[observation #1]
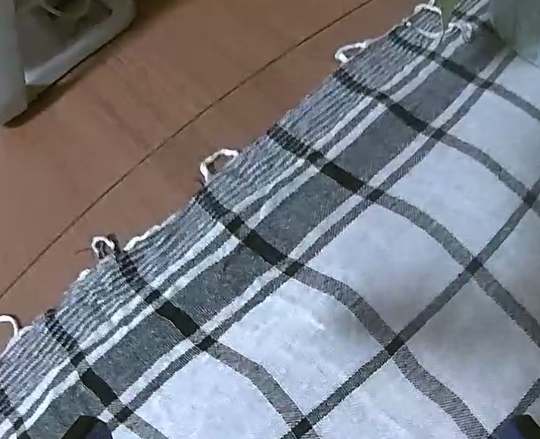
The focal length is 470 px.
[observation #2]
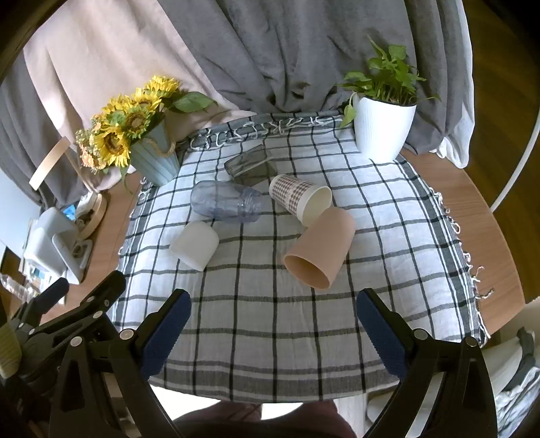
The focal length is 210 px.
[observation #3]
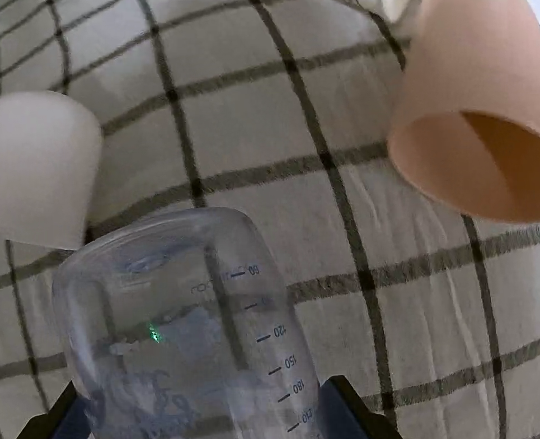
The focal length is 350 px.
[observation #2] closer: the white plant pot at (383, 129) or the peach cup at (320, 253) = The peach cup.
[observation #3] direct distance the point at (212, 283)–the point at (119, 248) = 2.9cm.
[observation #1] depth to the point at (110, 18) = 32.7cm.
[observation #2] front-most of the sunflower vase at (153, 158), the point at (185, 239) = The point at (185, 239).
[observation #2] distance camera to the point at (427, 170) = 38.5cm.
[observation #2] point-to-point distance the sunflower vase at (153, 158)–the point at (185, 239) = 26.8cm.
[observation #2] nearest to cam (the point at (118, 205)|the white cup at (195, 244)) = The white cup at (195, 244).
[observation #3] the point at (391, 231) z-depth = 14.2cm.
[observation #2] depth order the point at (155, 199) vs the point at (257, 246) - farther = The point at (155, 199).
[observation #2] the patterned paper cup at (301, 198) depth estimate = 30.8cm.
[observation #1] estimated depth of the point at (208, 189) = 24.4cm.
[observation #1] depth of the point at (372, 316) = 19.9cm.
